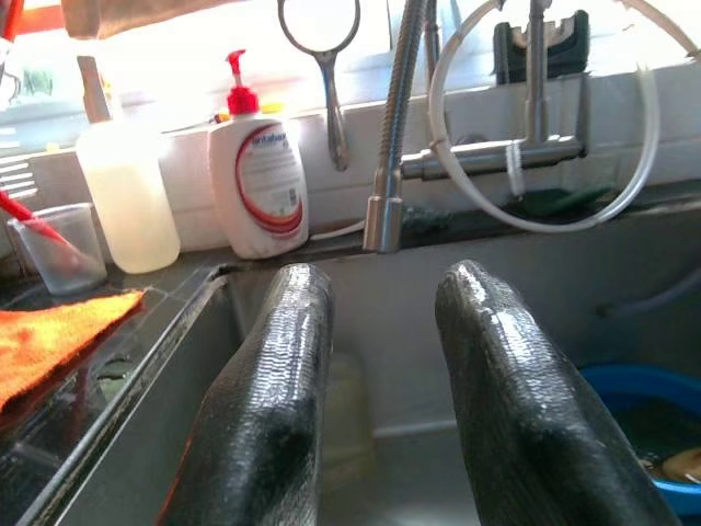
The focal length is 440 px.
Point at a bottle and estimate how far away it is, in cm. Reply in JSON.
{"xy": [347, 416], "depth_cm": 42.9}
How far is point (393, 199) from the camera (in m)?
0.272
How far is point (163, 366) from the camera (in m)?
0.279
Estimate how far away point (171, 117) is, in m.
0.526
